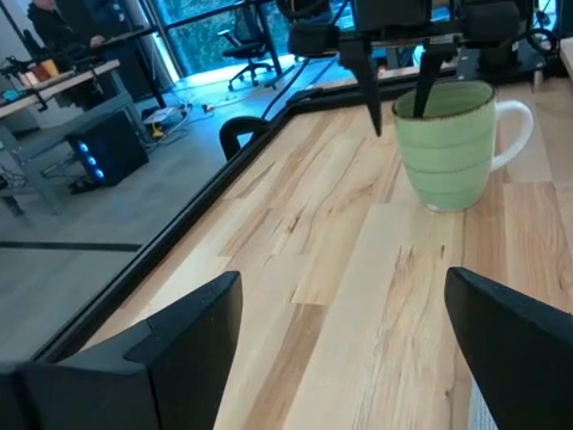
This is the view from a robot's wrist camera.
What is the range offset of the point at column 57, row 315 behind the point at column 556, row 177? About 157.2 centimetres further away.
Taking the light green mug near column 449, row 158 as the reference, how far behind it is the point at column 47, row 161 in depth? 323.1 centimetres more distance.
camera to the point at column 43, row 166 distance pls I'd estimate 349.6 centimetres.
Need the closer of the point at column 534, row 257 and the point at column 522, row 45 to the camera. The closer one is the point at column 534, row 257.
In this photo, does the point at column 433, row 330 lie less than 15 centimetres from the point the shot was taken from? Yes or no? no
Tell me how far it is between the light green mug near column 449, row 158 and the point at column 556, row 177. About 13.0 centimetres.
